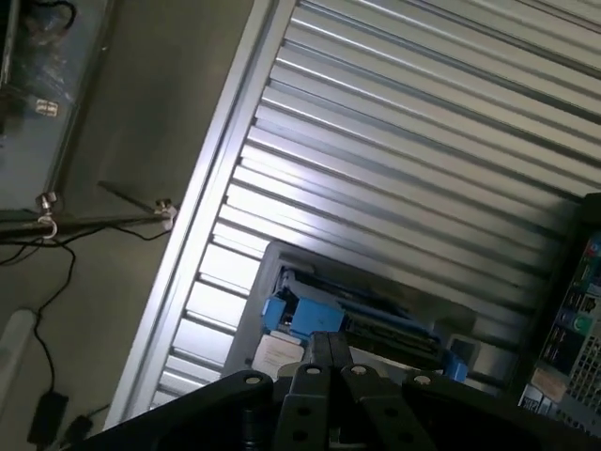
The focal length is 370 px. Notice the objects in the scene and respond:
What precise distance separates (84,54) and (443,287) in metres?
1.124

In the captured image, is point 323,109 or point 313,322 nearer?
point 313,322

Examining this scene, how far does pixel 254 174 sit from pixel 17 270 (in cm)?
123.9

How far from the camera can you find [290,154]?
35.6cm

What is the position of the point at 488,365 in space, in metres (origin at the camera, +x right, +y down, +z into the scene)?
(0.190, 0.137, 0.368)

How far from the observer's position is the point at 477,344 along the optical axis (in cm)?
32.3

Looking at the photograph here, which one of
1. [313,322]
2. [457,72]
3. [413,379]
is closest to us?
[413,379]

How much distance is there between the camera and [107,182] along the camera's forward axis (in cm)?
117.5

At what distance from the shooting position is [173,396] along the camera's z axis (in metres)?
0.365

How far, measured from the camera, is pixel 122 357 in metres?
1.209

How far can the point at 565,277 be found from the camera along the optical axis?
1.126 ft

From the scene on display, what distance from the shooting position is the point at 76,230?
1.513 feet

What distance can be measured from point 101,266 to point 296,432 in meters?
1.293

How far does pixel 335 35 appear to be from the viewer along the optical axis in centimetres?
35.2

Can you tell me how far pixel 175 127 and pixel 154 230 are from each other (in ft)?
1.102

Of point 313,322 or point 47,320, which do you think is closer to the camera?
point 313,322

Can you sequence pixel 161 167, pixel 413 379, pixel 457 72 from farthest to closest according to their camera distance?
pixel 161 167 > pixel 457 72 > pixel 413 379

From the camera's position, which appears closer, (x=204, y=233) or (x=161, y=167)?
(x=204, y=233)

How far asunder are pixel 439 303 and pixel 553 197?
0.152 m

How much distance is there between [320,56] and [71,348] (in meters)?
1.278

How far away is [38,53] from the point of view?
39.04 inches

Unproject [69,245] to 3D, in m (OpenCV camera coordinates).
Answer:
(-0.751, 0.052, 1.196)

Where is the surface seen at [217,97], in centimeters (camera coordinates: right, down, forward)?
(-26.0, -41.8, 116.1)
